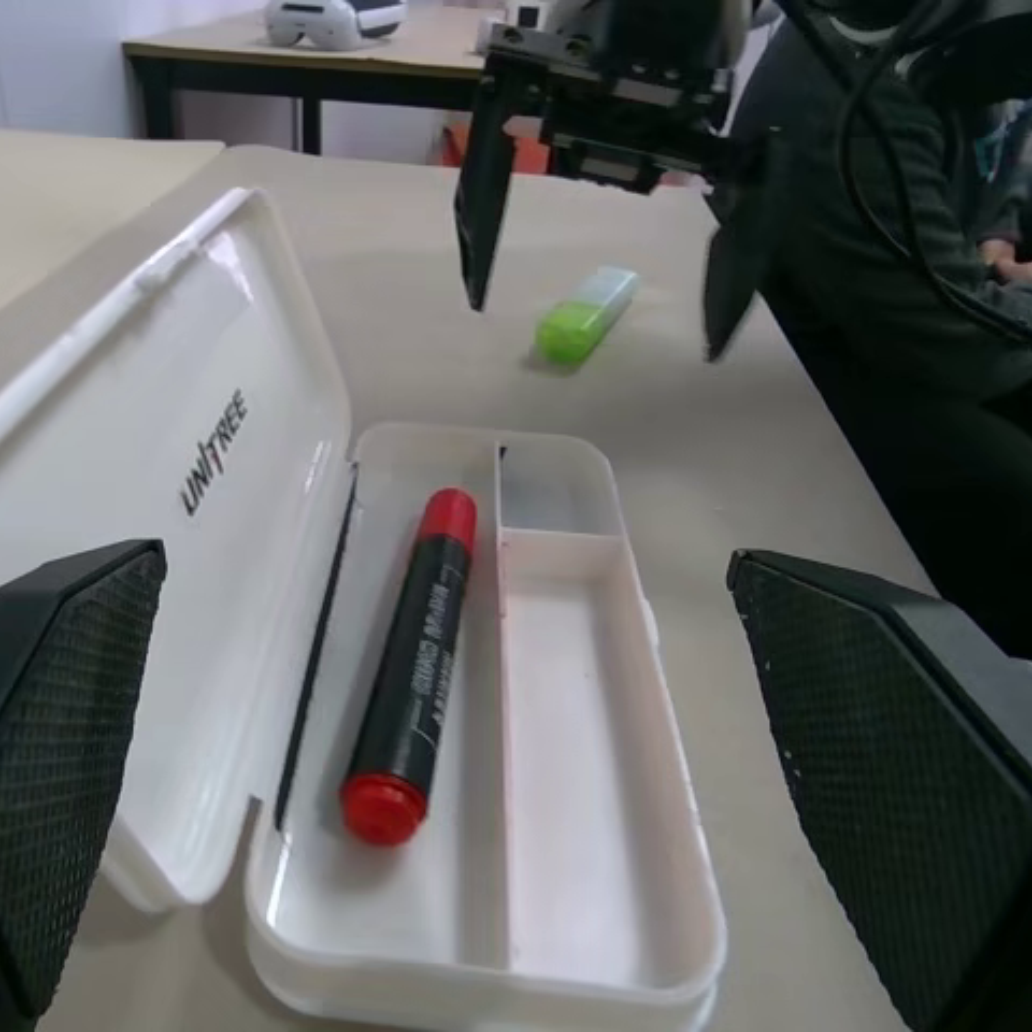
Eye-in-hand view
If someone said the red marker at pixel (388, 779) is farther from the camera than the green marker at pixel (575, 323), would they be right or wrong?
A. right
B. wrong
B

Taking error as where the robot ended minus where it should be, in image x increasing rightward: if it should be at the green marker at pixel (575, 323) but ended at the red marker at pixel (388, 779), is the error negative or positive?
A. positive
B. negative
B

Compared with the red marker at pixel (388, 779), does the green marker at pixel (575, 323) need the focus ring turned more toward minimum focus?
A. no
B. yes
A

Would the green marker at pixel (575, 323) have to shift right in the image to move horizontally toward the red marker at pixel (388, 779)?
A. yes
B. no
B

